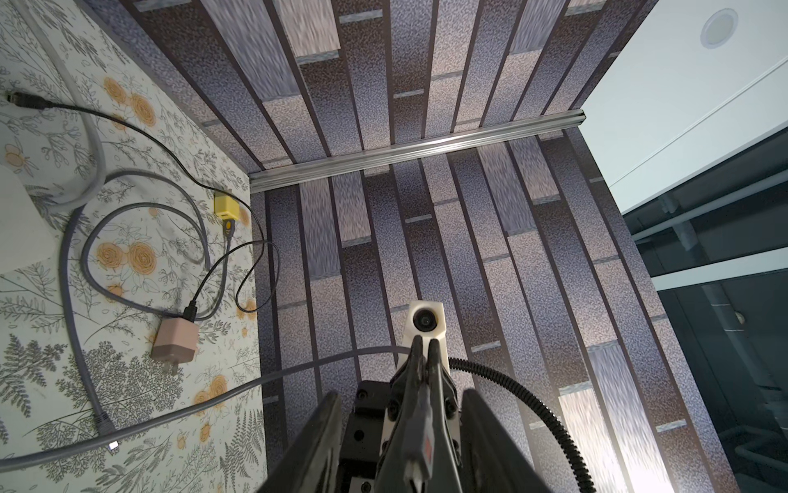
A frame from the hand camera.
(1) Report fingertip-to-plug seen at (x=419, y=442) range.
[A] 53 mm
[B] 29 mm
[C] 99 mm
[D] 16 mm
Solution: [D] 16 mm
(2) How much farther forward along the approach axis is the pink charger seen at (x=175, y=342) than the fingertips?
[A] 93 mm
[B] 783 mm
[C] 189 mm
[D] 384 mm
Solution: [C] 189 mm
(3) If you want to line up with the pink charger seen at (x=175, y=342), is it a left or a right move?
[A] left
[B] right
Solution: [A] left
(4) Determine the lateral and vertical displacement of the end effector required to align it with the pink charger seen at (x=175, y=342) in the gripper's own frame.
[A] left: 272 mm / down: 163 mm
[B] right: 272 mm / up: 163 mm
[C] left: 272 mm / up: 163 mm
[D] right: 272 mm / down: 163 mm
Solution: [A] left: 272 mm / down: 163 mm
